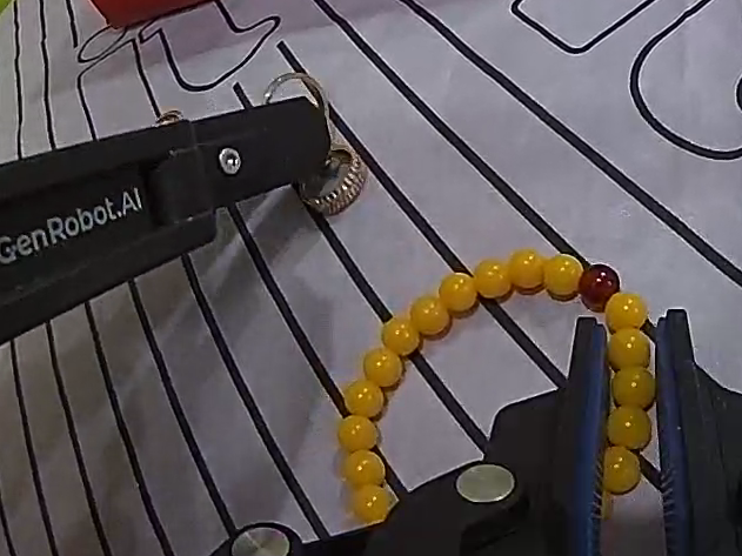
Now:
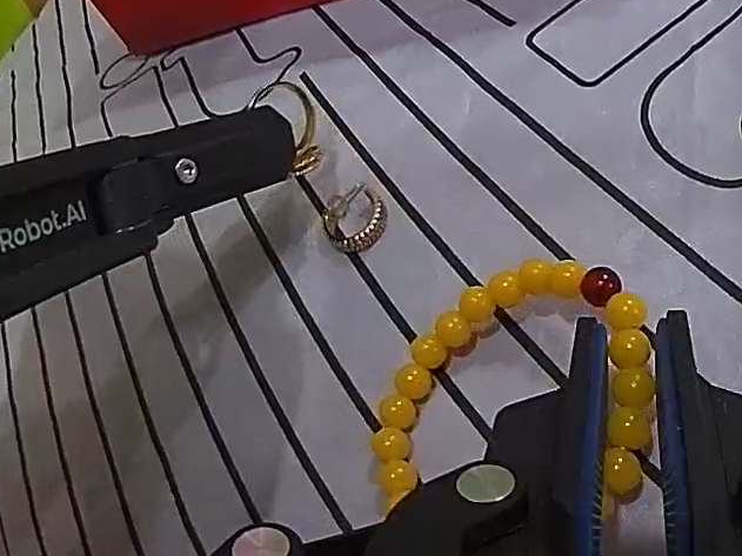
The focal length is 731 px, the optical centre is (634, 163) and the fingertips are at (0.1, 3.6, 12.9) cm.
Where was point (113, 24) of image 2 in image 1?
out of view
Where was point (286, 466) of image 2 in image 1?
[251, 450]
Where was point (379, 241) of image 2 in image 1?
[350, 209]
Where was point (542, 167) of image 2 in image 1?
[527, 138]
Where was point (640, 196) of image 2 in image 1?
[629, 168]
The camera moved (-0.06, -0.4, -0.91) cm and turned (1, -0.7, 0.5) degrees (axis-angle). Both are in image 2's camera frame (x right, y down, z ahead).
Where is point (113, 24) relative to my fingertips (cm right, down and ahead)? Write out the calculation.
Same point in image 1: out of view, so can't triangulate
Depth by eye ≈ 23.5 cm
Right of the camera ≈ -21.0 cm
Down from the camera ≈ -5.6 cm
From the fingertips = (right, down, depth) - fingertips = (-21.0, -5.6, 23.5) - (0.1, 3.6, 12.9) = (-21.1, -9.2, 10.6) cm
Is that point where the fingertips would close? no
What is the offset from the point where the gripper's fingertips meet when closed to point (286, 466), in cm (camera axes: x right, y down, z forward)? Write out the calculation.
Same point in image 1: (251, 450)
Lens distortion: too large to triangulate
Depth by eye ≈ 13.8 cm
Right of the camera ≈ -7.7 cm
Down from the camera ≈ 6.7 cm
From the fingertips = (right, down, depth) - fingertips = (-7.7, 6.7, 13.8) - (0.1, 3.6, 12.9) = (-7.8, 3.1, 0.9) cm
Is that point where the fingertips would close? no
